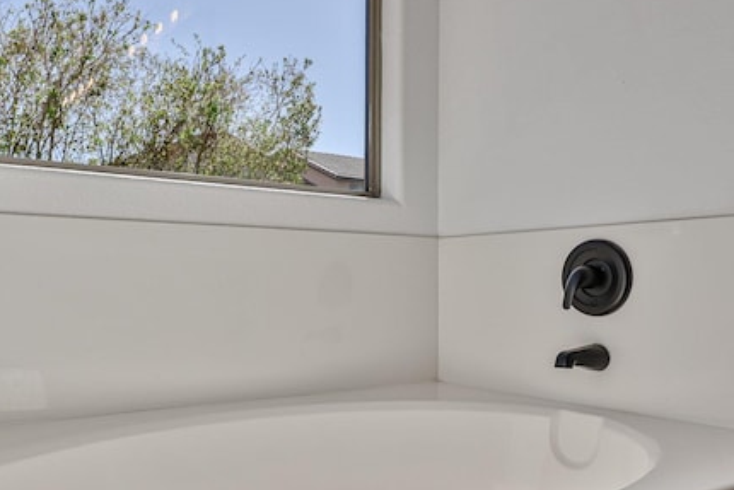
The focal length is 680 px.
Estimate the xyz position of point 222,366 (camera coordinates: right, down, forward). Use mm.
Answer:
(-279, 234, 1277)

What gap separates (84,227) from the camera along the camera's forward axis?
1.13 m

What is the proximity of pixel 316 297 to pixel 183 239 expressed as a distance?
0.32 m

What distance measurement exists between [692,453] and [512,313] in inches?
22.5

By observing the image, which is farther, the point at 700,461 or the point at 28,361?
the point at 28,361

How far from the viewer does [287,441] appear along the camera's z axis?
118cm

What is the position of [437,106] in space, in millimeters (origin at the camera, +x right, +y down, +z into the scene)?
(166, -329, 1661)

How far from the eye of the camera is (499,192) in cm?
151

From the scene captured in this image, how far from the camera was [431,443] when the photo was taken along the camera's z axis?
49.5 inches

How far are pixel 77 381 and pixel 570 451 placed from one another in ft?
2.80

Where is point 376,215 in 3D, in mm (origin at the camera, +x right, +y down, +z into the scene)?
(19, -64, 1522)

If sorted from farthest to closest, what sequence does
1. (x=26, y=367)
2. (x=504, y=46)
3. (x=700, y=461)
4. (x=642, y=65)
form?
(x=504, y=46) → (x=642, y=65) → (x=26, y=367) → (x=700, y=461)

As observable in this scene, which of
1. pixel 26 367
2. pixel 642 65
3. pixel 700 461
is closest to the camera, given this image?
pixel 700 461

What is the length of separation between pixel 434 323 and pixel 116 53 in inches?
36.0

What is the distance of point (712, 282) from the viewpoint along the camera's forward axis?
1.14 meters

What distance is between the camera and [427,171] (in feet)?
5.35

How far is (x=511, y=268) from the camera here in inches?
57.8

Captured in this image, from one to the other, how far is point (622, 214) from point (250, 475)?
0.82 meters

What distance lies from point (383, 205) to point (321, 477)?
0.62 meters

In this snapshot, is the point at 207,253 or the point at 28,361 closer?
the point at 28,361

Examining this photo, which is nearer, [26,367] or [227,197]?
[26,367]

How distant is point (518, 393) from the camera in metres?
1.44

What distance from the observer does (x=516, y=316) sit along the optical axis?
1451 millimetres
